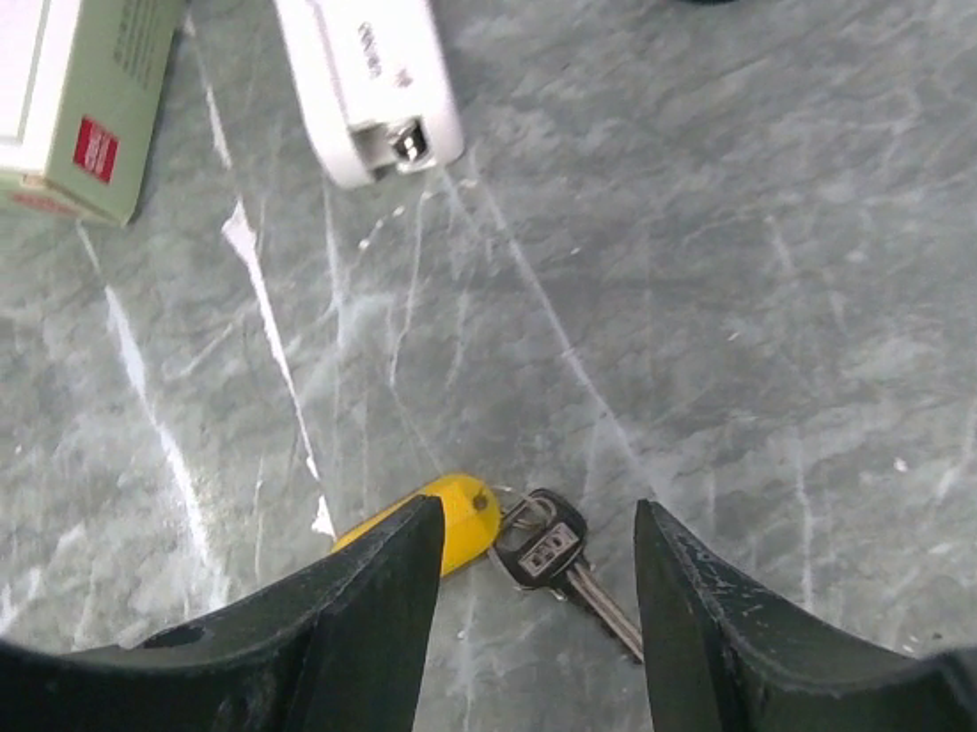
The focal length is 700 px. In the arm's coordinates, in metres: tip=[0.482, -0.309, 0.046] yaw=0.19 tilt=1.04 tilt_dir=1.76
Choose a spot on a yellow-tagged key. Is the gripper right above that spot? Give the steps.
Yellow-tagged key: at (470, 506)
Where the gripper would land: (572, 523)
Error right in the image ≈ -0.026 m
Error up in the image ≈ 0.004 m
Image right, in the arm's axes = (cos(yaw), sin(yaw)) = (cos(0.19), sin(0.19)) = (0.982, 0.189)
Image up, in the arm's axes = (-sin(yaw), cos(yaw)) = (-0.189, 0.982)
Move = error right × image right + error up × image up = -0.026 × (0.982, 0.189) + 0.004 × (-0.189, 0.982) = (-0.026, -0.001) m
Target = tip + move = (0.482, -0.309) + (-0.026, -0.001) = (0.456, -0.310) m
Length of the move = √((-0.026)² + (-0.001)²) = 0.026 m
Lined up (within 0.02 m)? 0.026 ≥ 0.02, so no
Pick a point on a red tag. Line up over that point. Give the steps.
Red tag: at (96, 146)
Where the gripper would land: (572, 523)
Error right in the image ≈ -0.121 m
Error up in the image ≈ 0.093 m
Image right, in the arm's axes = (cos(yaw), sin(yaw)) = (cos(0.19), sin(0.19)) = (0.982, 0.189)
Image up, in the arm's axes = (-sin(yaw), cos(yaw)) = (-0.189, 0.982)
Move = error right × image right + error up × image up = -0.121 × (0.982, 0.189) + 0.093 × (-0.189, 0.982) = (-0.136, 0.068) m
Target = tip + move = (0.482, -0.309) + (-0.136, 0.068) = (0.346, -0.241) m
Length of the move = √((-0.136)² + 0.068²) = 0.152 m
Lined up before moving (within 0.02 m)? 0.152 ≥ 0.02, so no
